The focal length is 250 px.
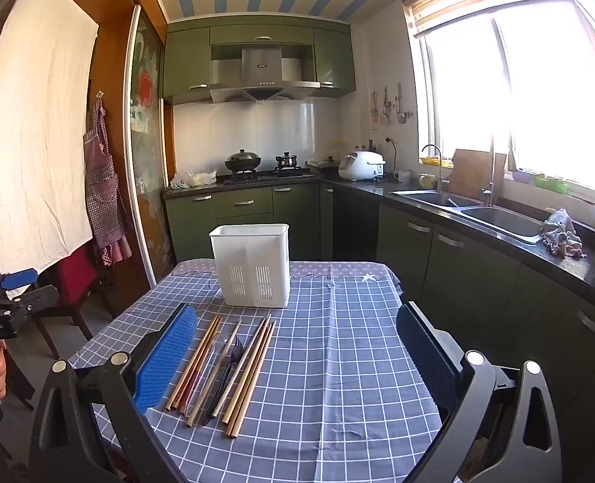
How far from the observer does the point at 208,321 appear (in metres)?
0.44

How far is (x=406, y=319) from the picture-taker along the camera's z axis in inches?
3.88

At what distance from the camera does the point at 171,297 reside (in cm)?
51.6

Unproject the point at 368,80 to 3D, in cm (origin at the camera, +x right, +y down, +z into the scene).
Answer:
(65.7, -146.1, 183.4)

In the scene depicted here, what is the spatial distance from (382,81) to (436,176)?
102.8 centimetres

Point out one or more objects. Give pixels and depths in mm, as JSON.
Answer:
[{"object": "checked tablecloth", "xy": [347, 367], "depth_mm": 324}]

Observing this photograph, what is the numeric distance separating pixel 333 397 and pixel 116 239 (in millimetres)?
1421

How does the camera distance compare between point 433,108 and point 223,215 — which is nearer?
point 433,108

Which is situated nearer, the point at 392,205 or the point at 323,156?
the point at 392,205

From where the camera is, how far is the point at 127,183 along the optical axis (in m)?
1.11

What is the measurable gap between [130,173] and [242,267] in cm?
113.0

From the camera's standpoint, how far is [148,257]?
129.6 centimetres

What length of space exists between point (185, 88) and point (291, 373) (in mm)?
2142

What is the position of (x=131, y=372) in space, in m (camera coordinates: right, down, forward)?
(-0.057, 0.045, 0.061)

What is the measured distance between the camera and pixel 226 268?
45.3 cm

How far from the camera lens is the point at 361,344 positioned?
1.205 feet

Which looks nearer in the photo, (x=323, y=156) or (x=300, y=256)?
(x=300, y=256)

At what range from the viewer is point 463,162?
113.4 cm
